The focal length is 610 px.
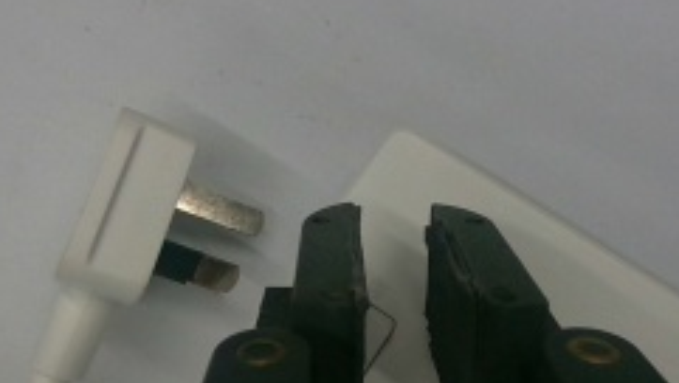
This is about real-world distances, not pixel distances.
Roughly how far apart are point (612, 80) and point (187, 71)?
0.105 meters

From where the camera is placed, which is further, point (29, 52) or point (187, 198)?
point (29, 52)

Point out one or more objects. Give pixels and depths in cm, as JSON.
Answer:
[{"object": "white plug", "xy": [128, 221], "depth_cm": 11.1}]

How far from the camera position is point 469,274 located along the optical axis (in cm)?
7.7

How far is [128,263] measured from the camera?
110 millimetres

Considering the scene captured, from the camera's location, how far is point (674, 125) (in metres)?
0.144

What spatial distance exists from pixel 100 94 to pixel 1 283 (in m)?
0.052

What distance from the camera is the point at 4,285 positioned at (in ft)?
0.471

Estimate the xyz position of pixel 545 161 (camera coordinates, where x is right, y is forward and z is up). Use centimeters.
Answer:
(4.8, 14.4, 0.7)

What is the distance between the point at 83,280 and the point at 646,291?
10.2cm

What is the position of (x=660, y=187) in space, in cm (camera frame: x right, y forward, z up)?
(7.4, 14.0, 0.1)

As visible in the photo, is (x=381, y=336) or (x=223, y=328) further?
(x=223, y=328)

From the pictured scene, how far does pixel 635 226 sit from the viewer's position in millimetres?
138

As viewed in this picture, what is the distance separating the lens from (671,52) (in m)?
0.150

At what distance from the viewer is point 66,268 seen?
0.355 ft

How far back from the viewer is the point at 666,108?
0.146m

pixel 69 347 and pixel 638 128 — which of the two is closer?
pixel 69 347
